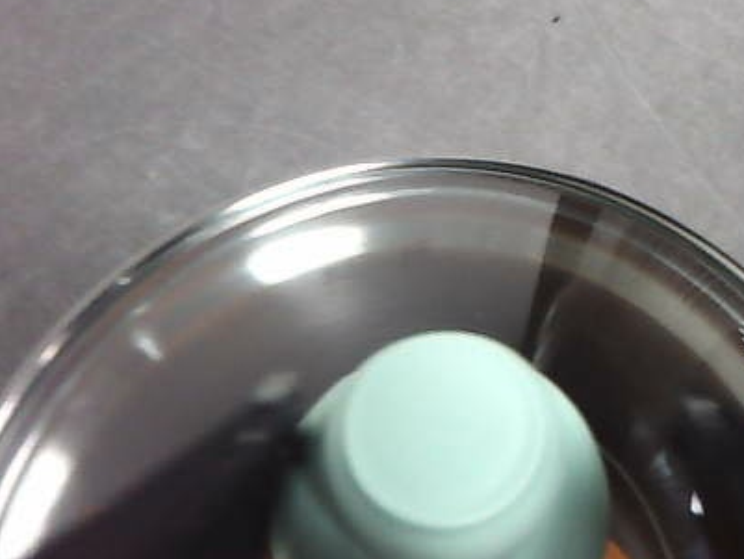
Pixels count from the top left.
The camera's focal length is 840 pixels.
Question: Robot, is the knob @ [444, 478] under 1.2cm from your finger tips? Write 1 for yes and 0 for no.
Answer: 0

